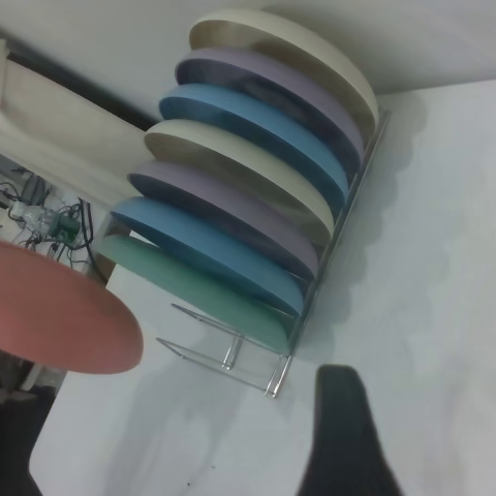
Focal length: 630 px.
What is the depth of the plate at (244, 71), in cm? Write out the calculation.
Physical span ≈ 16.5 cm
Opposite edges: (194, 51), (363, 149)
Span in pixels = √((363 − 194)² + (149 − 51)²) = 195 px
Distance = focal length × physical span ÷ span in pixels = 630 × 16.5 ÷ 195 = 53.3 cm
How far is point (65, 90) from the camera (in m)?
0.975
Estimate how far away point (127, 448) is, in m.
0.762
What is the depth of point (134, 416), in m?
0.781
